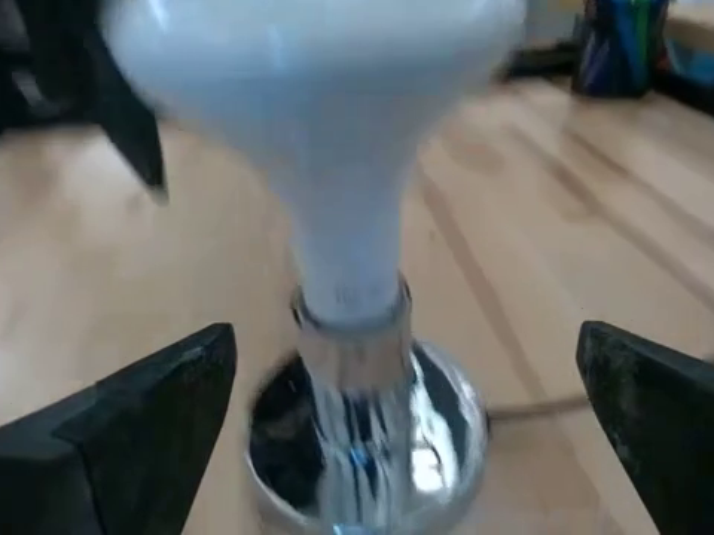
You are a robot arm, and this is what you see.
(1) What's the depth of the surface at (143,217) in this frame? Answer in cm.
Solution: 37.0
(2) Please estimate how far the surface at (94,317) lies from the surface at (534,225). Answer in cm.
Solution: 28.5
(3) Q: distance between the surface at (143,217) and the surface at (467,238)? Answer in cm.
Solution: 24.3
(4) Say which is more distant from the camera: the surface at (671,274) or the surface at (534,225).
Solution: surface at (534,225)
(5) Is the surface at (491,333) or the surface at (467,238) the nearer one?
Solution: surface at (491,333)
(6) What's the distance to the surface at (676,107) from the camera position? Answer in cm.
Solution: 48.3
